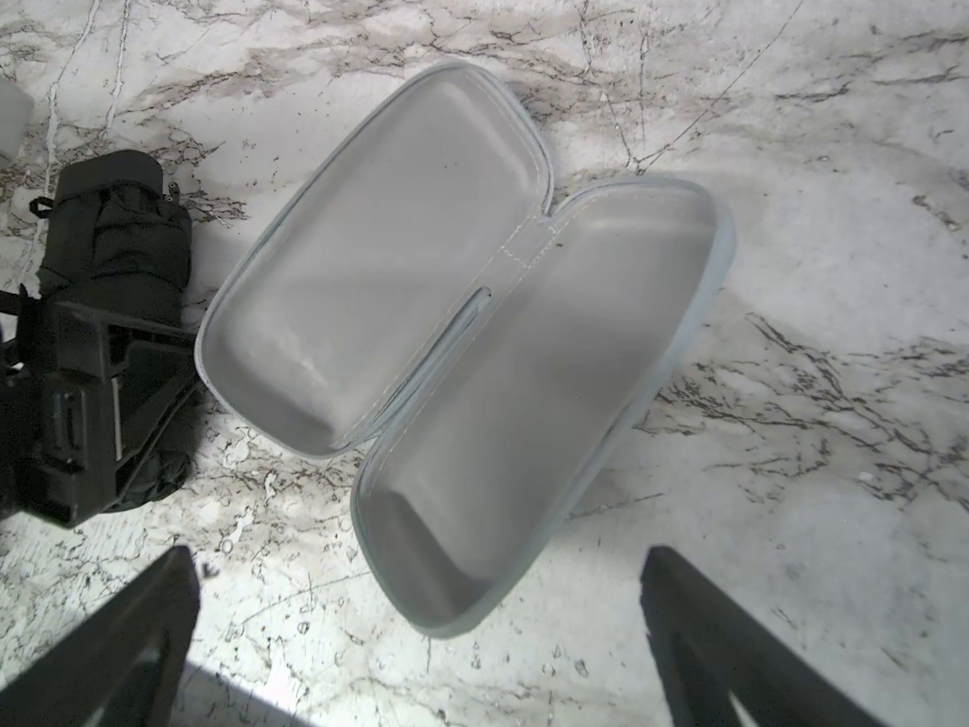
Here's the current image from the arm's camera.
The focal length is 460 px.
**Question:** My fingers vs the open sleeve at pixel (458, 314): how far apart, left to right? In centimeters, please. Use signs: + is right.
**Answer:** 1.5

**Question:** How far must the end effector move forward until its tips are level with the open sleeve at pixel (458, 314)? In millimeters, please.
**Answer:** 129

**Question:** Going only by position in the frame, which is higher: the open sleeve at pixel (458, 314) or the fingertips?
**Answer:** the open sleeve at pixel (458, 314)

